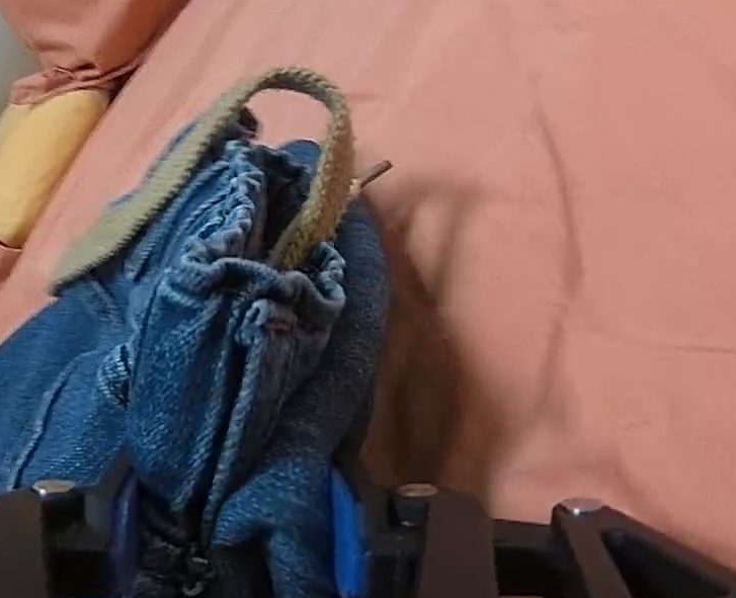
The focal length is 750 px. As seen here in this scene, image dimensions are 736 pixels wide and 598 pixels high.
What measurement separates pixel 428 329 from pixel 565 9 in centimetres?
11.6

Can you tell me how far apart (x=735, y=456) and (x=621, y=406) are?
0.030 m

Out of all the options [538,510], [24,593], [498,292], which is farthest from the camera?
[498,292]

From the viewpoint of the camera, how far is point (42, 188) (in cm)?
71.0

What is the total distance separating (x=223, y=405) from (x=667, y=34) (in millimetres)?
158

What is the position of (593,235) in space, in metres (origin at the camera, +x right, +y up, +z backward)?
(0.056, 0.015, -0.180)

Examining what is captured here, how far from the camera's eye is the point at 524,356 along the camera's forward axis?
0.589 feet

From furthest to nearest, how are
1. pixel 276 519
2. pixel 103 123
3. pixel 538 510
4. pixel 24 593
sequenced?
pixel 103 123 → pixel 538 510 → pixel 276 519 → pixel 24 593

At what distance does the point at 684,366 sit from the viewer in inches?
5.79

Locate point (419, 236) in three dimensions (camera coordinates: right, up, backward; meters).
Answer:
(0.016, 0.019, -0.233)

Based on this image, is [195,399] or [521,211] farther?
[521,211]

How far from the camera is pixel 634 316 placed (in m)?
0.162

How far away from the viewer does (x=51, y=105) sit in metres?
0.708

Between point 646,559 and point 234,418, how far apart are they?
0.219 ft

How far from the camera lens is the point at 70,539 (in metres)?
0.085

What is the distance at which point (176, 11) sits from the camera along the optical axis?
691 mm

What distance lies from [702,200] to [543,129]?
63 millimetres

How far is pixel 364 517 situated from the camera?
0.322ft

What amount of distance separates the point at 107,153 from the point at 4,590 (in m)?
0.645

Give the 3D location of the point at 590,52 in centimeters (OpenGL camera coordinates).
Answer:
(6.9, 7.3, -21.1)

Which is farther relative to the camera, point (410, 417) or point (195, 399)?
point (410, 417)

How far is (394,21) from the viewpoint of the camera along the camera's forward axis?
32.4 cm

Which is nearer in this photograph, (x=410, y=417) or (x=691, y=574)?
(x=691, y=574)
